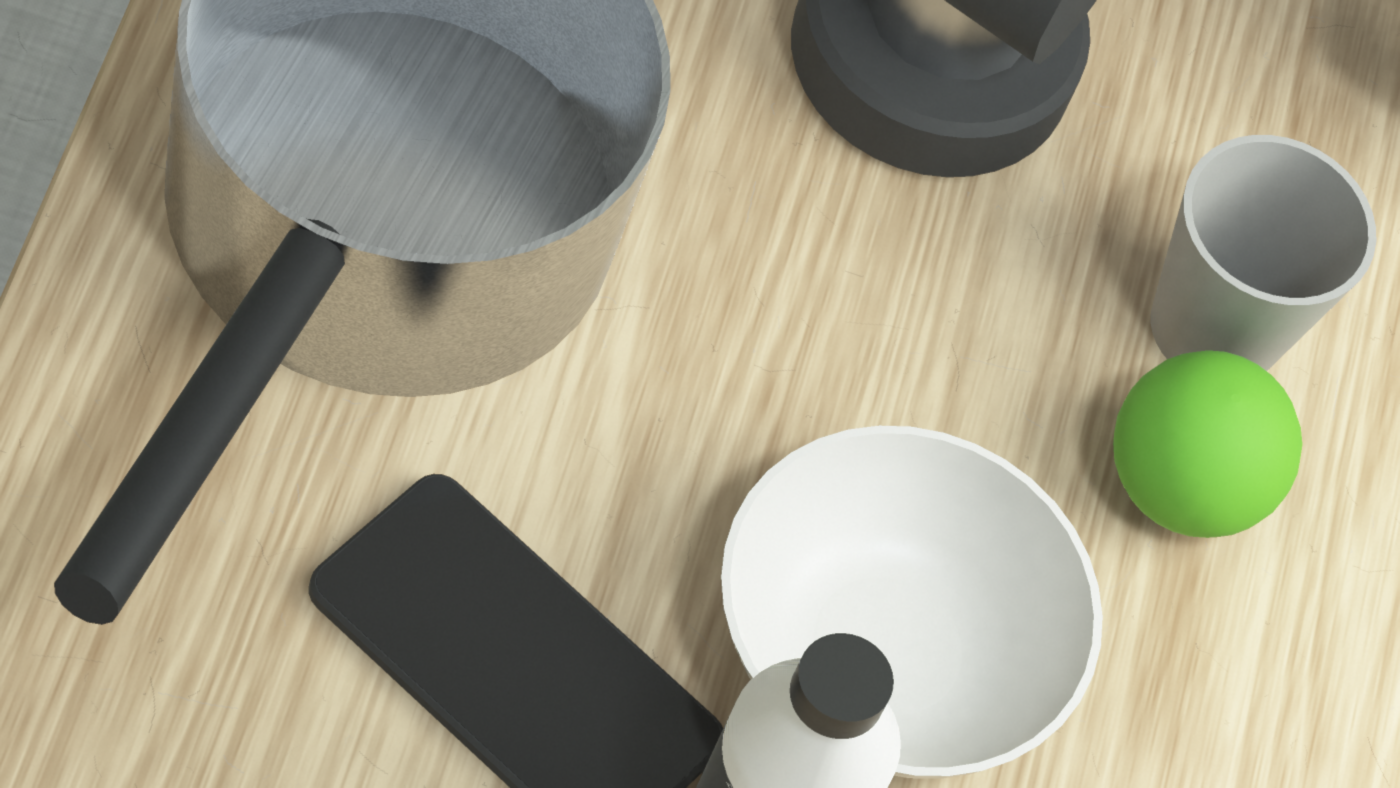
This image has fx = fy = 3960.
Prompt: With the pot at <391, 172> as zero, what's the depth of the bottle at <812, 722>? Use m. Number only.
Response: -0.22

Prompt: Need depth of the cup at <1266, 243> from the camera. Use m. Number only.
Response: 1.47

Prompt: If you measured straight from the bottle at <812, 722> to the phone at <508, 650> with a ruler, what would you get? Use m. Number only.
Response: 0.17

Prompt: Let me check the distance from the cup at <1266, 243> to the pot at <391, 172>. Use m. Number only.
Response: 0.32

